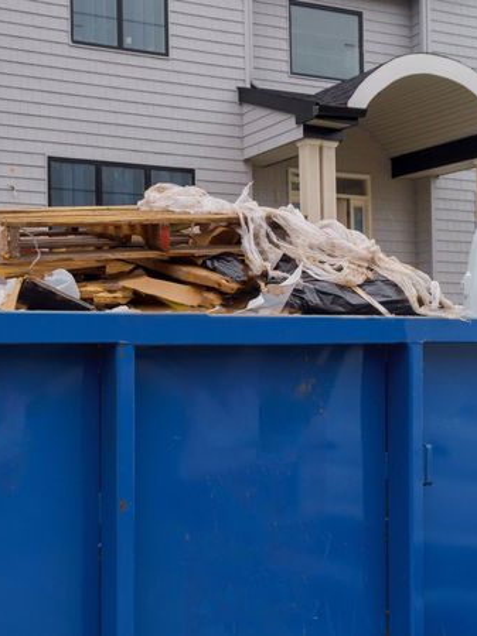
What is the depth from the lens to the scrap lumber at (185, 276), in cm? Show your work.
Edges: (143, 260), (240, 288)
True size across the view ~ 35.9 cm
Size in the image = sqrt((240 - 143)**2 + (288 - 260)**2) = 101 px
Focal length ~ 850 px
Distance = focal length * true size / size in the image = 850 * 35.9 / 101 = 302.1 cm
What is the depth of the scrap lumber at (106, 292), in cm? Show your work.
Edges: (80, 298), (133, 293)
True size across the view ~ 17.7 cm
Size in the image = sqrt((133 - 80)**2 + (298 - 293)**2) = 53 px
Distance = focal length * true size / size in the image = 850 * 17.7 / 53 = 283.9 cm
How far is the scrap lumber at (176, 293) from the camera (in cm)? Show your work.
Edges: (120, 282), (220, 304)
True size across the view ~ 34.9 cm
Size in the image = sqrt((220 - 120)**2 + (304 - 282)**2) = 102 px
Distance = focal length * true size / size in the image = 850 * 34.9 / 102 = 290.8 cm
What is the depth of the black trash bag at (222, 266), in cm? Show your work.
Edges: (204, 259), (246, 279)
True size across the view ~ 17.2 cm
Size in the image = sqrt((246 - 204)**2 + (279 - 259)**2) = 47 px
Distance = focal length * true size / size in the image = 850 * 17.2 / 47 = 311.1 cm
